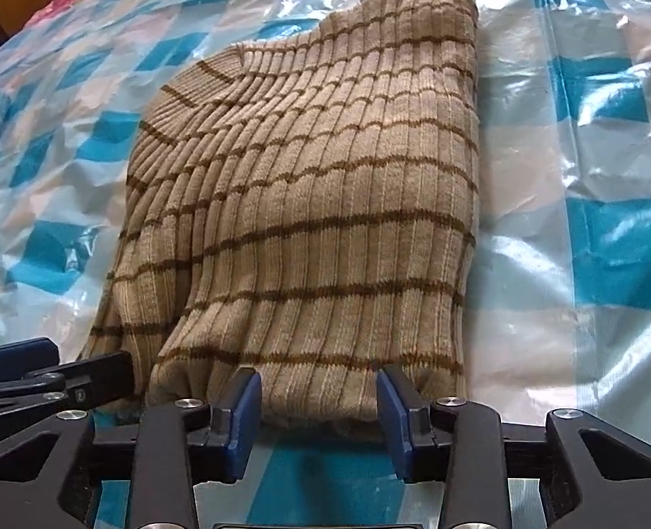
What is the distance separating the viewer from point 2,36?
1213 mm

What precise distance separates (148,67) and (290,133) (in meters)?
0.257

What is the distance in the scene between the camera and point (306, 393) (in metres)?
0.177

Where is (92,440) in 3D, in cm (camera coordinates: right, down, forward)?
(-4.0, 3.0, 8.2)

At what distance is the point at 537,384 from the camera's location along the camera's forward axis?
0.176 m

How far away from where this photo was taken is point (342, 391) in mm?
173

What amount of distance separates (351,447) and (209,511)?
6.0cm

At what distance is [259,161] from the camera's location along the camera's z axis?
0.780 feet

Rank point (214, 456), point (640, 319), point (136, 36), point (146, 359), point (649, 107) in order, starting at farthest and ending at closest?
point (136, 36) > point (649, 107) > point (146, 359) > point (640, 319) > point (214, 456)

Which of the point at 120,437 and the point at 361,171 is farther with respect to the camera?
the point at 361,171

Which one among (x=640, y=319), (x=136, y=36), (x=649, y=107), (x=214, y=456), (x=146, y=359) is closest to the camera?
(x=214, y=456)

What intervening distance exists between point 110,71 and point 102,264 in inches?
9.54

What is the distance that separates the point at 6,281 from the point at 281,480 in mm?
243

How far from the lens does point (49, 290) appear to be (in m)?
0.299

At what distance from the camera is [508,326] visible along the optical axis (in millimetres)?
195

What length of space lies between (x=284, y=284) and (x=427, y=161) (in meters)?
0.074

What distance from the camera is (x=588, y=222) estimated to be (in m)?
0.211

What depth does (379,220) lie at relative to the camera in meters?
0.196

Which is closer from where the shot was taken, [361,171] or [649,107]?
[361,171]

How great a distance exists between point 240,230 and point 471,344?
0.103 meters

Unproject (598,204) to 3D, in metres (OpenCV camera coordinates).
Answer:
(0.121, -0.026, 0.215)

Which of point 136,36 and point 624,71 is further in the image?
point 136,36

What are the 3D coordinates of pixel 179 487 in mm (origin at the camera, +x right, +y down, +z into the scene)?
(-20, 31, 69)
